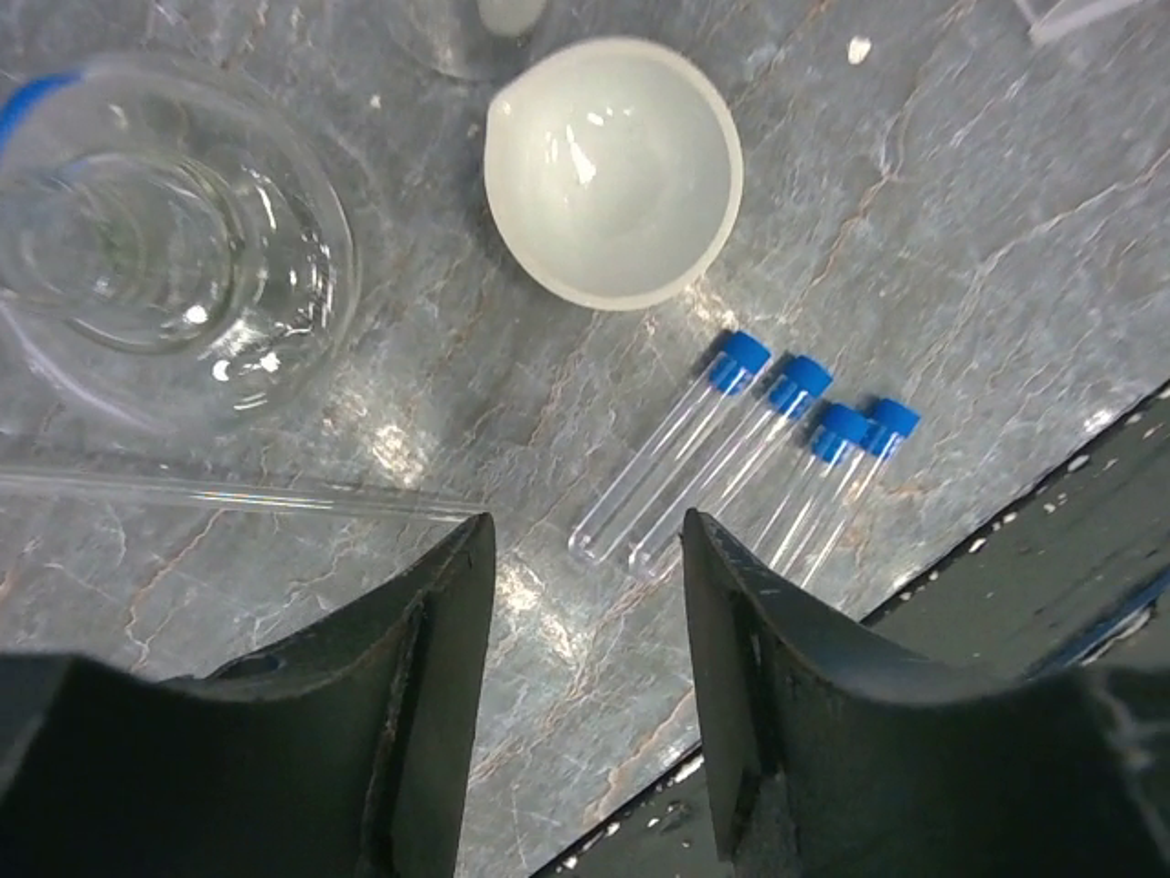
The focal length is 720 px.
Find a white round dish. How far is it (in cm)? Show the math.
Position in the image: (611, 154)
Edge pixels: (555, 54), (675, 293)
Span in pixels = √((675 - 555)² + (293 - 54)²) = 267 px
Real span ≈ 6.5 cm
Distance = focal length · real span / span in pixels = 720 · 6.5 / 267 = 17.5 cm
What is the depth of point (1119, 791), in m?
0.03
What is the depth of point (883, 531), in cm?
23.6
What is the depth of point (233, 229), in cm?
15.3
